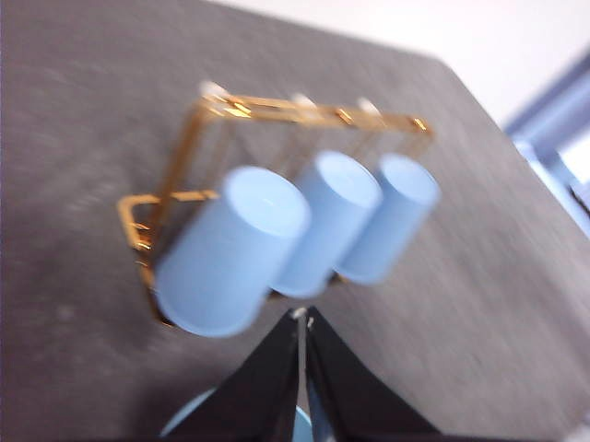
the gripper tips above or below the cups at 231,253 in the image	Below.
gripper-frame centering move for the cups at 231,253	4.4 cm to the left, 3.7 cm down.
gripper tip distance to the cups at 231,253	13.9 cm.
